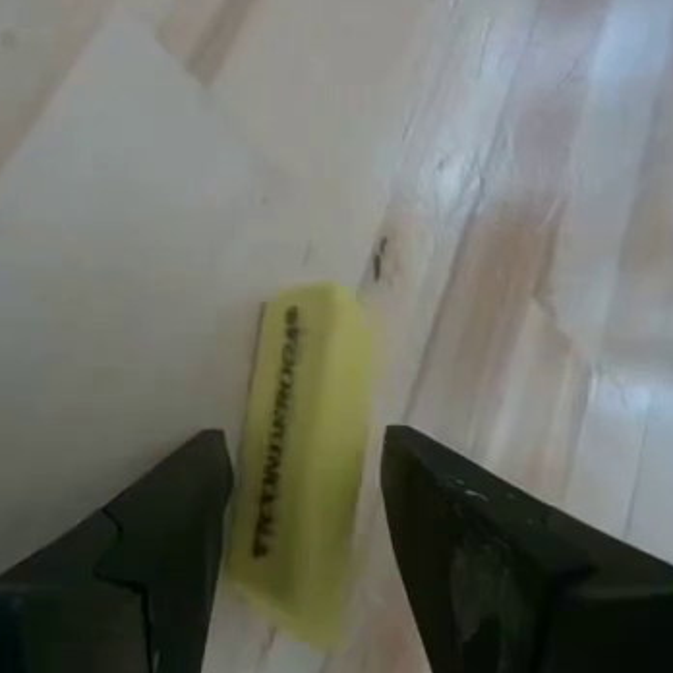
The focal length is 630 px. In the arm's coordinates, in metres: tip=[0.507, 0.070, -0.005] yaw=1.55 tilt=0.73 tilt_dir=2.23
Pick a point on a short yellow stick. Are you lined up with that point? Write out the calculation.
Short yellow stick: pixel (300, 459)
Going straight down, the gripper lands at: (309, 455)
Error right in the picture ~ -0.004 m
Error up in the picture ~ 0.000 m
Picture right, in the arm's axes = (cos(yaw), sin(yaw)) = (cos(1.55), sin(1.55)) = (0.021, 1.000)
Picture up, in the arm's axes = (-sin(yaw), cos(yaw)) = (-1.000, 0.021)
Move = error right * picture right + error up * picture up = -0.004 * (0.021, 1.000) + 0.000 * (-1.000, 0.021) = (0.000, -0.004) m
New position = tip + move = (0.507, 0.070) + (0.000, -0.004) = (0.507, 0.066) m
Distance to move = sqrt(0.000**2 + (-0.004)**2) = 0.004 m
Lined up (within 0.02 m)? 0.004 < 0.02, so yes
